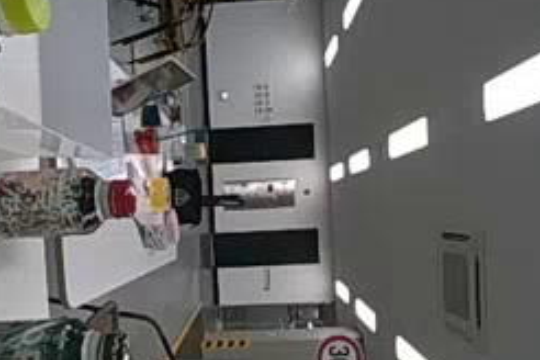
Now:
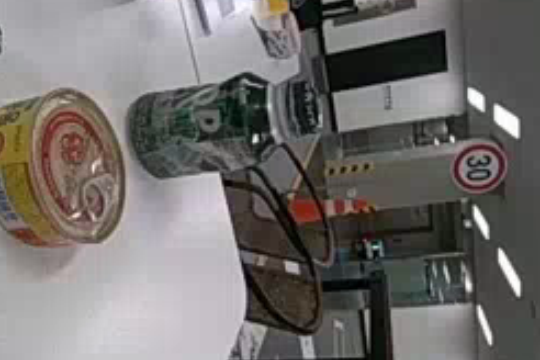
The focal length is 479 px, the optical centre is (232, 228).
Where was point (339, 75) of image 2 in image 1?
[224, 254]
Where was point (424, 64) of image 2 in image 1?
[300, 255]
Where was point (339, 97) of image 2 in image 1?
[223, 273]
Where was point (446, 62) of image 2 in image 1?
[318, 255]
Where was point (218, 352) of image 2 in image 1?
out of view
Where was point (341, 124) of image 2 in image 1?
[223, 297]
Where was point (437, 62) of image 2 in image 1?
[311, 254]
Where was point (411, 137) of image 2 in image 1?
[286, 318]
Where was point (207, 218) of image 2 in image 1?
out of view
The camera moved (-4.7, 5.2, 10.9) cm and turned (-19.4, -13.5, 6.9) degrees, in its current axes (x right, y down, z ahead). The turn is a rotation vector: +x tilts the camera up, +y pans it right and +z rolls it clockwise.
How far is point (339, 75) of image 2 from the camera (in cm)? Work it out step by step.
In image 1: (224, 254)
Lens distortion: small
Corrected for the turn = (224, 254) rotated by (19.4, 13.5, -6.9) degrees = (335, 80)
Parallax in y = 80 - 75 = 5 px, too small to triangulate
Depth by eye: about 789.1 cm
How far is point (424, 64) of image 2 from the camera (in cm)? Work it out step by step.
In image 1: (300, 255)
Lens distortion: small
Corrected for the turn = (300, 255) rotated by (19.4, 13.5, -6.9) degrees = (421, 68)
Parallax in y = 68 - 64 = 4 px, too small to triangulate
Depth by eye: about 745.0 cm
